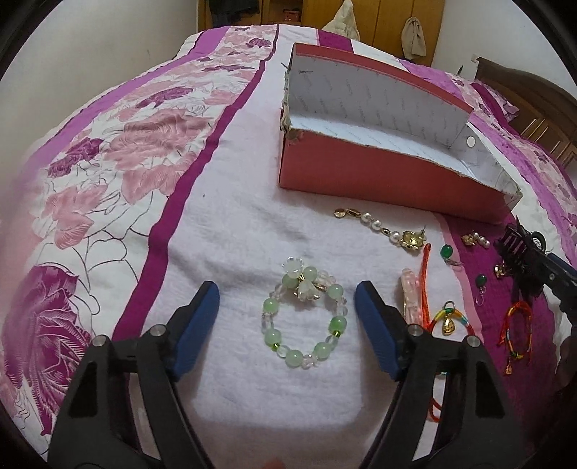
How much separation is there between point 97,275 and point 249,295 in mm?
95

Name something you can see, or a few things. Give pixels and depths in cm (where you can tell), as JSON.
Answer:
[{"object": "green bead bracelet", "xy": [302, 313]}, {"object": "red box", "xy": [390, 177], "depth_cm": 13.2}, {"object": "pearl chain", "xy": [382, 229]}, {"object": "bedspread", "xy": [230, 224], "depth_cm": 12.9}, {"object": "gold charm", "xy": [447, 326], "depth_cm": 9.7}, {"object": "orange cord", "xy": [425, 301]}]

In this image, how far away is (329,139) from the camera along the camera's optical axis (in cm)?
11.6

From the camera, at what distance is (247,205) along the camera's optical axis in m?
0.139

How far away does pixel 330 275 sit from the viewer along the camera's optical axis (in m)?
0.114

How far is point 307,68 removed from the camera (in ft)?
0.664

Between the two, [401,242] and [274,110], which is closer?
[401,242]

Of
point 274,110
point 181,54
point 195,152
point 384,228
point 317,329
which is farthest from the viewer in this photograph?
point 181,54

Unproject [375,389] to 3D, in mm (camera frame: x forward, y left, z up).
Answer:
(78, -42, -75)

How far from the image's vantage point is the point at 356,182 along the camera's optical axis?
139 millimetres

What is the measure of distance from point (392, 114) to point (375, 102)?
0.031 m

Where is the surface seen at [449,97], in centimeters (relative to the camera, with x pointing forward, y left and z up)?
(19.6, -22.3, 17.9)

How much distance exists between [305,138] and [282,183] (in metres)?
0.038

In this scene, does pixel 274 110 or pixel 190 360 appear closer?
pixel 190 360

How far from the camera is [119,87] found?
37.4cm

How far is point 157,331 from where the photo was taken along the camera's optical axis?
0.067 m

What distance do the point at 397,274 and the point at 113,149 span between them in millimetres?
286

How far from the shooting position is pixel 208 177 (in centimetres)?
15.4
